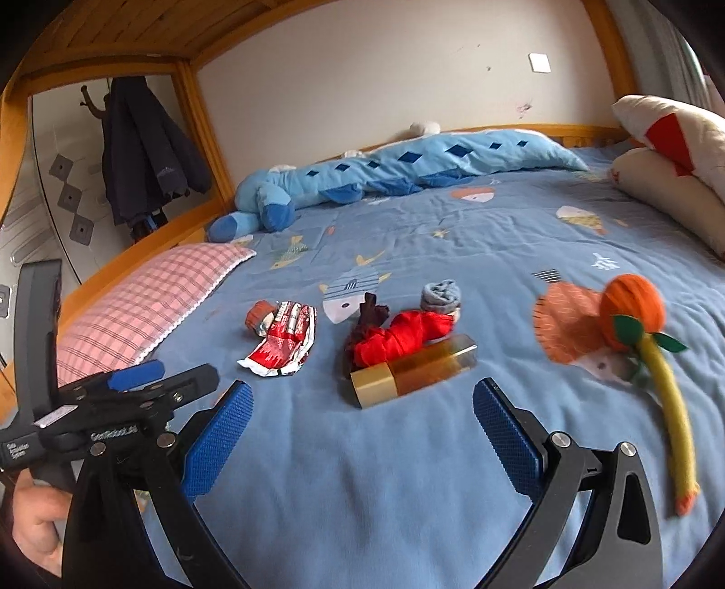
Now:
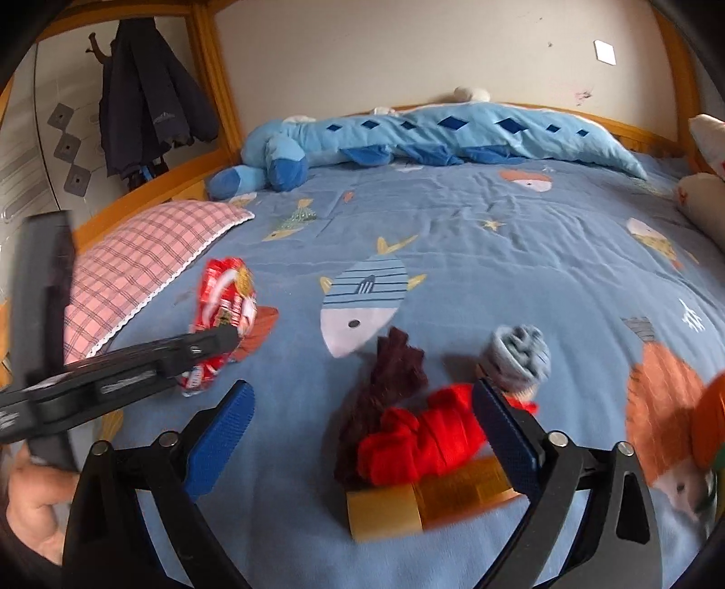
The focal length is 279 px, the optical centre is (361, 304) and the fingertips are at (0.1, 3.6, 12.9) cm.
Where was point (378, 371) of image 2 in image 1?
[361, 317]
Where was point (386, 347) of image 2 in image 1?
[364, 305]
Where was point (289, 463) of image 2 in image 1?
[314, 381]
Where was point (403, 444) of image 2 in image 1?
[376, 341]
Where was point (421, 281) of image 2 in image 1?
[388, 276]
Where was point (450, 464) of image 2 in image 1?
[406, 350]
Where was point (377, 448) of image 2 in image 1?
[363, 346]
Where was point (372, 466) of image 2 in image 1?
[362, 355]
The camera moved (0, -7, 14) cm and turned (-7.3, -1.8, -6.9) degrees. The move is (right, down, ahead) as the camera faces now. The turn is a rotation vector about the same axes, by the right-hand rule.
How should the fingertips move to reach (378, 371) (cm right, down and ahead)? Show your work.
Same point in image 1: (361, 317)
Lens distortion: small
Without the rotation = (361, 317) rotated by (7.3, 1.8, 6.9) degrees = (370, 282)
Parallax in y = 282 − 371 = -89 px
Pixels from centre = 282 − 304 = -22 px
Depth = (focal length × move down − pixels from centre × move ahead) / parallax = (279 × (-7) − (-22) × 14) / (-89) = (-1953 − (-308)) / (-89) = -1645 / (-89) = 18.5 cm
Right of the camera = (x − centre x) × depth / focal length = (378 − 361) × 18.5 / 279 = 1.1 cm
Down from the camera = (y − centre y) × depth / focal length = (371 − 304) × 18.5 / 279 = 4.4 cm
From the fingertips = (right, down, depth) − fingertips = (1.1, 4.4, 18.5) − (0.1, 3.6, 12.9) = (1.0, 0.8, 5.6) cm
Between the fingers? no
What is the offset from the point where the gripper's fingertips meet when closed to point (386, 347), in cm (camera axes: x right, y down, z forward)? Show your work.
Same point in image 1: (364, 305)
Lens distortion: small
Without the rotation = (364, 305) rotated by (7.3, 1.8, 6.9) degrees = (375, 270)
Parallax in y = 270 − 347 = -77 px
Pixels from centre = 270 − 304 = -34 px
Depth = (focal length × move down − pixels from centre × move ahead) / parallax = (279 × (-7) − (-34) × 14) / (-77) = (-1953 − (-476)) / (-77) = -1477 / (-77) = 19.2 cm
Right of the camera = (x − centre x) × depth / focal length = (386 − 361) × 19.2 / 279 = 1.7 cm
Down from the camera = (y − centre y) × depth / focal length = (347 − 304) × 19.2 / 279 = 3.0 cm
From the fingertips = (right, down, depth) − fingertips = (1.7, 3.0, 19.2) − (0.1, 3.6, 12.9) = (1.6, -0.6, 6.3) cm
Between the fingers? no
